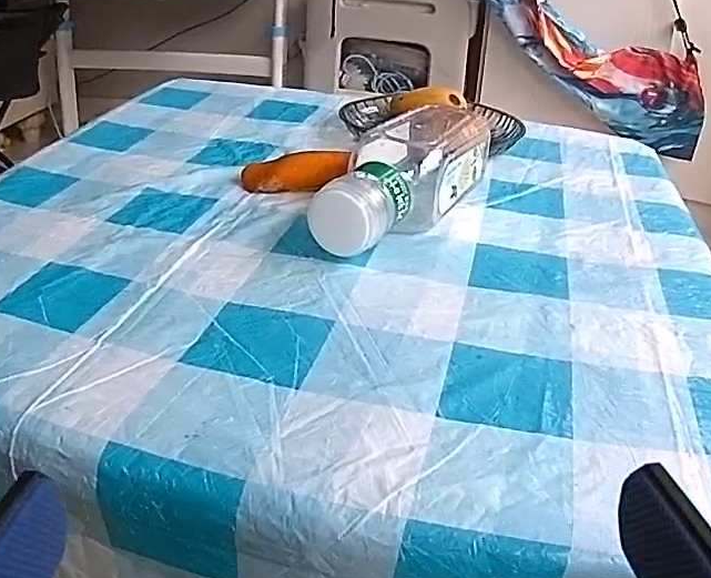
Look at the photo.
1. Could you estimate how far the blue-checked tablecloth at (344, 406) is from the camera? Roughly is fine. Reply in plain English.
I'd estimate 27 cm.
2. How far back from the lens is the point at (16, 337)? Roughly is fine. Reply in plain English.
The camera is 29 cm from the point at (16, 337).
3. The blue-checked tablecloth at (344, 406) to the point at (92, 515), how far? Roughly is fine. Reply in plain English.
Around 11 cm.
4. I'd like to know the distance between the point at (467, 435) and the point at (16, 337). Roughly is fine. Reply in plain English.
My estimate is 20 cm.
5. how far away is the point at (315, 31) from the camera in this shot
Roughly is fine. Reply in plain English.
The point at (315, 31) sits about 142 cm away.
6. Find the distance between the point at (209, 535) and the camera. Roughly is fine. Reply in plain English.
Looks like 23 cm.
